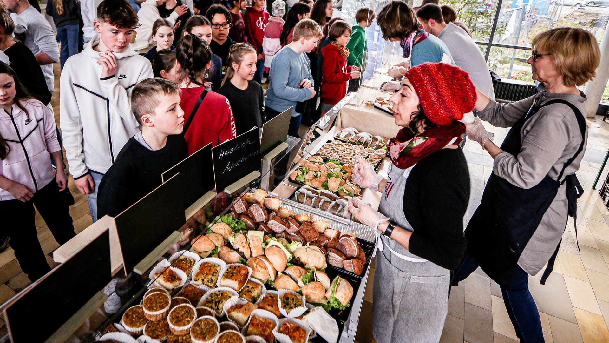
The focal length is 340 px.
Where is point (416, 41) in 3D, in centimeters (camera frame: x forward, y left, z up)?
(335, -111, 130)

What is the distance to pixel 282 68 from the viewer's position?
3.43 meters

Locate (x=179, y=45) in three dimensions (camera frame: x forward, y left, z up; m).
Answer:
(2.34, 0.87, 0.87)

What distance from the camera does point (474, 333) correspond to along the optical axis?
2527mm

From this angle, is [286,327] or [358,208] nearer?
[286,327]

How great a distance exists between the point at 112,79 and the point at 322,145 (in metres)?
1.87

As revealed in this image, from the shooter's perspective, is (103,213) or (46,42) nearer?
(103,213)

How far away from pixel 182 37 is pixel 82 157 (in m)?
1.05

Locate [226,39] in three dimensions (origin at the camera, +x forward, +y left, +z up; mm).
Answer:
(4082, 945, 1600)

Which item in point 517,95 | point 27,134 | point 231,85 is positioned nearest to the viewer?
point 27,134

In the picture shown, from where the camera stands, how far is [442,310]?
68.4 inches

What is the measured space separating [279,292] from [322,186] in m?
1.21

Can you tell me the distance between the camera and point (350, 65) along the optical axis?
5.11m

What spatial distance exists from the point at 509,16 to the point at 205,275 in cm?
981

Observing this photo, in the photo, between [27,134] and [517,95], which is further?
[517,95]

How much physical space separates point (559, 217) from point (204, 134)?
2285 millimetres

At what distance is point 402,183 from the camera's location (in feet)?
5.19

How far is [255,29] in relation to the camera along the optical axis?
6055 millimetres

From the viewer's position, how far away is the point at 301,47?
3.43 meters

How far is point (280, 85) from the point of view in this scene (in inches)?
137

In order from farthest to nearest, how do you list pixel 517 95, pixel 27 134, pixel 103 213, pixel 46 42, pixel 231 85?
pixel 517 95 > pixel 46 42 > pixel 231 85 > pixel 27 134 > pixel 103 213

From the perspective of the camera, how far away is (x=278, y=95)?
3537mm

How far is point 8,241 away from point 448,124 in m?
3.62
